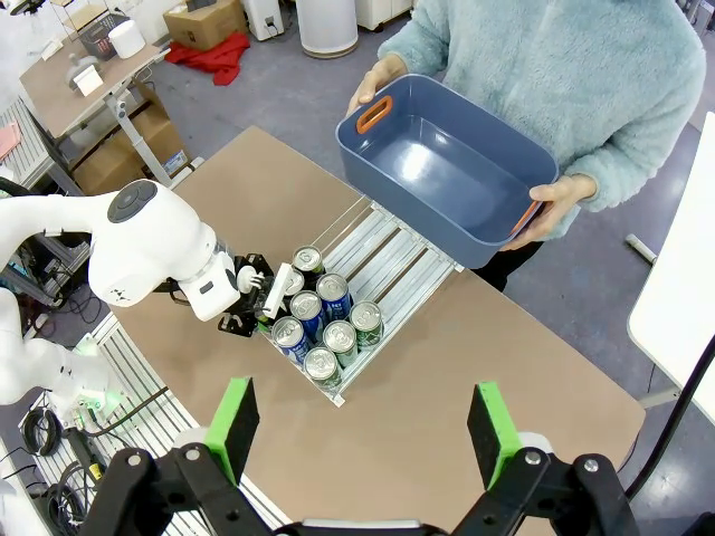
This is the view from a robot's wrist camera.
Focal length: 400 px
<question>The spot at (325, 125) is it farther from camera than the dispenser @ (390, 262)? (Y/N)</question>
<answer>Y.</answer>
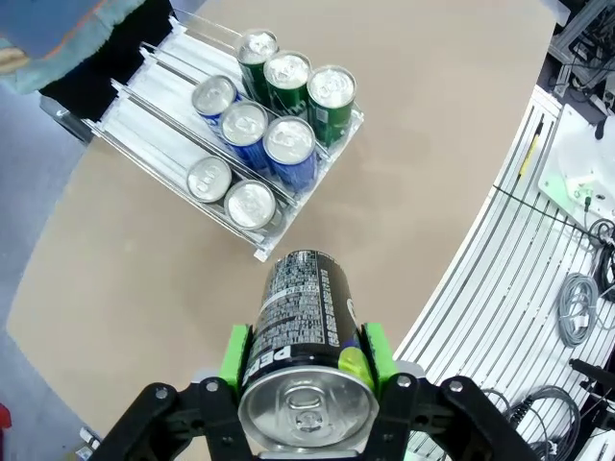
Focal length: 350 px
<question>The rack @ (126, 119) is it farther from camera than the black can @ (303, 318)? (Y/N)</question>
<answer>Y.</answer>
